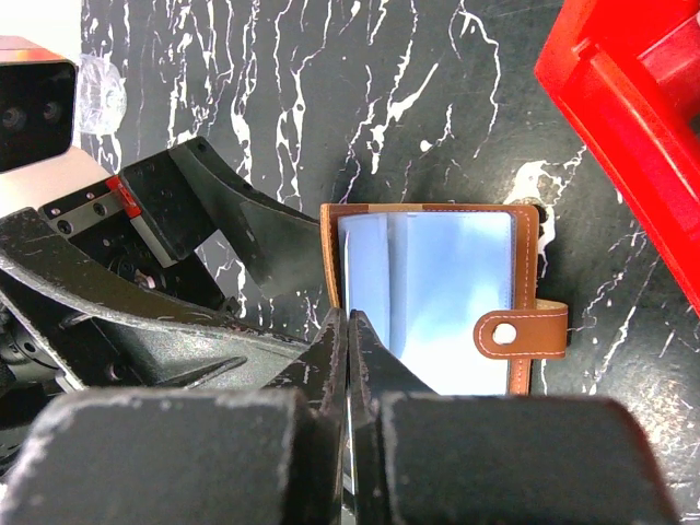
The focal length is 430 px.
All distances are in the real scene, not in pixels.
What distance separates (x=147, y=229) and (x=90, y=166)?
0.04 m

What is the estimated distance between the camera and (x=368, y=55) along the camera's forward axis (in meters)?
0.23

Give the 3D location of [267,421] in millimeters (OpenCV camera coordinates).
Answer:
(-7, 12, 33)

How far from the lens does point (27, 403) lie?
22.9 cm

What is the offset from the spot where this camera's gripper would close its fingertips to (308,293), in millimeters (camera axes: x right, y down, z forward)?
(-29, -2, 139)

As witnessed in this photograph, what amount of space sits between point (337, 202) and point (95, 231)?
0.426ft

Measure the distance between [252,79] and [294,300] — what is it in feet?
0.52

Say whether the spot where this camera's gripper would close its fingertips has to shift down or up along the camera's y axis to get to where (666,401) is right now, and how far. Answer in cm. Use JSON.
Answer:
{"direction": "down", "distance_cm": 3.3}

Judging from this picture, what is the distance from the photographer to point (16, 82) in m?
0.15

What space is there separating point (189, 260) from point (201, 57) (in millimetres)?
194

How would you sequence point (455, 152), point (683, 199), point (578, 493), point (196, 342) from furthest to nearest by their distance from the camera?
point (455, 152) → point (196, 342) → point (683, 199) → point (578, 493)

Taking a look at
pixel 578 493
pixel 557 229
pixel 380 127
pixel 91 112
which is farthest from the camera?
pixel 91 112

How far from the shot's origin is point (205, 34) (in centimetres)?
32.7

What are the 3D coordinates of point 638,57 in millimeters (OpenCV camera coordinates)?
(103, -76, 154)

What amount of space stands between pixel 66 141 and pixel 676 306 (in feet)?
0.86

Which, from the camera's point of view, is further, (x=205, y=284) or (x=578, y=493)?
(x=205, y=284)

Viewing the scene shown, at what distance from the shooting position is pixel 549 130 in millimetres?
180

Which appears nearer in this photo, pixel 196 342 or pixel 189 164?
pixel 196 342

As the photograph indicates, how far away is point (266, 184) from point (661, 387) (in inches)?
9.88

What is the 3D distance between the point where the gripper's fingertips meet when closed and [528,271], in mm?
72

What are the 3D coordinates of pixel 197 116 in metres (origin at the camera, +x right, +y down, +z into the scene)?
(-0.128, -0.123, 0.348)

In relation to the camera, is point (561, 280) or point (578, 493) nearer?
point (578, 493)

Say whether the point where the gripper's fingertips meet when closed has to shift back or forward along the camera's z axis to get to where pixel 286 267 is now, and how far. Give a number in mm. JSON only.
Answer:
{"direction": "forward", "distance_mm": 92}

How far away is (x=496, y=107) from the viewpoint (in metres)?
0.19

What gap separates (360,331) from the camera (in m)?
0.12

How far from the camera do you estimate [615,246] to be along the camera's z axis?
0.17 metres

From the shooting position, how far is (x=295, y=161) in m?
0.28
